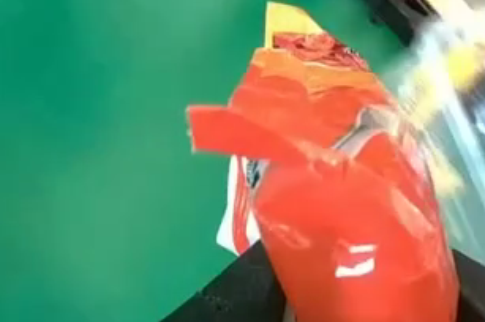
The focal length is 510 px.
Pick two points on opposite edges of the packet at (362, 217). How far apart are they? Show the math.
Actual size ≈ 2.7 cm
Opposite edges: (266, 245), (435, 196)
Size in pixels = sqrt((435 - 266)^2 + (245 - 196)^2) = 176 px
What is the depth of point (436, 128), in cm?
39.9
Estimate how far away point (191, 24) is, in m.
0.420
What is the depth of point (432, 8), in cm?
63.9
